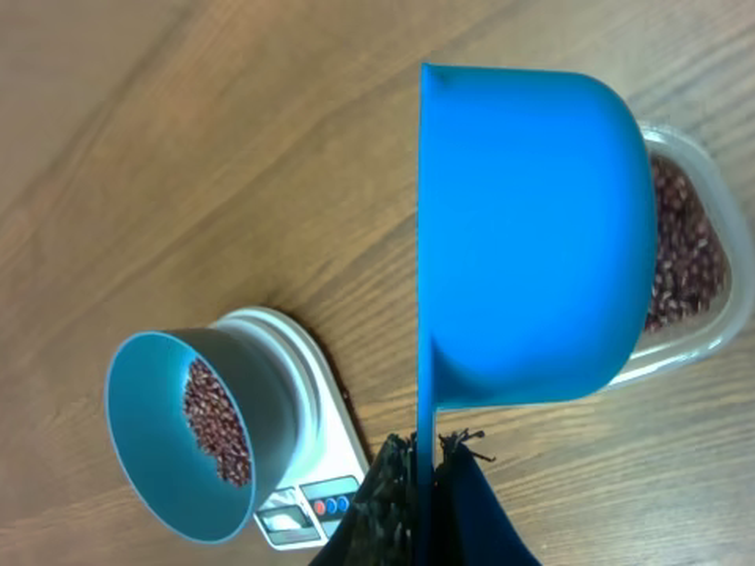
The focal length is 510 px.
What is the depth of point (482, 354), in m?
0.09
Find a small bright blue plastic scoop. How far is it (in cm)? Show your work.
Position in the image: (535, 186)
Edge pixels: (419, 294), (649, 296)
Span in pixels = sqrt((649 - 419)^2 + (296 - 294)^2) = 230 px
Real span ≈ 4.4 cm
Depth = focal length * real span / span in pixels = 510 * 4.4 / 230 = 9.8 cm
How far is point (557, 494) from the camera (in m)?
0.35
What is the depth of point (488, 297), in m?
0.09
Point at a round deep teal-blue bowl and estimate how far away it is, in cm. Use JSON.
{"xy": [197, 503], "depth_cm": 41.9}
